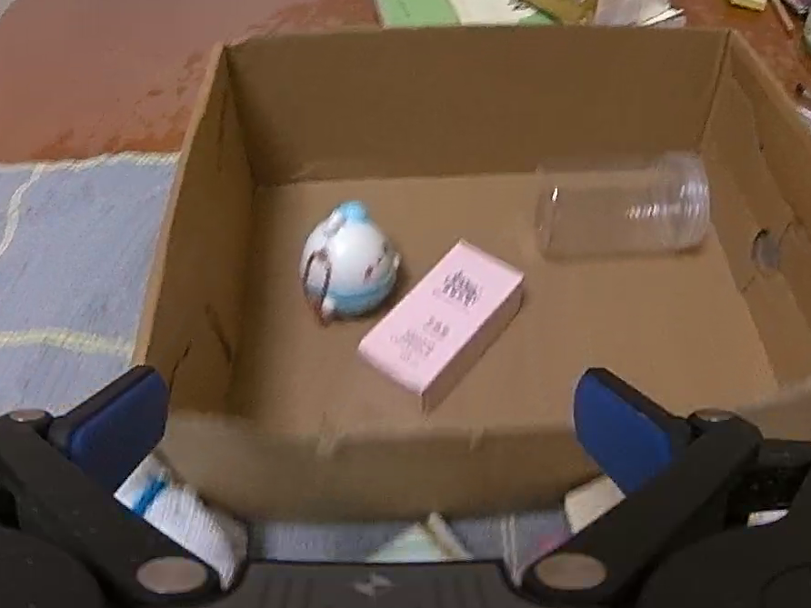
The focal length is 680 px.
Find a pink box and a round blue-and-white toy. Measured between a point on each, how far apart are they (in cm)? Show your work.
Pink box: at (462, 303), depth: about 31.2 cm
Round blue-and-white toy: at (345, 265), depth: about 31.4 cm
Gap in the image plane: about 5.7 cm
Depth gap = 31.4 - 31.2 = 0.2 cm
Straight-line distance = sqrt(gap in the image plane^2 + depth gap^2) = sqrt(5.7^2 + 0.2^2) = 5.7 cm
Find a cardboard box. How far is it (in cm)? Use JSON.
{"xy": [432, 126], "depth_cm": 38.3}
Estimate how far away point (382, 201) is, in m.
0.397
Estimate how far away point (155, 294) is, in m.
0.223
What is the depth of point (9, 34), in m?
0.590
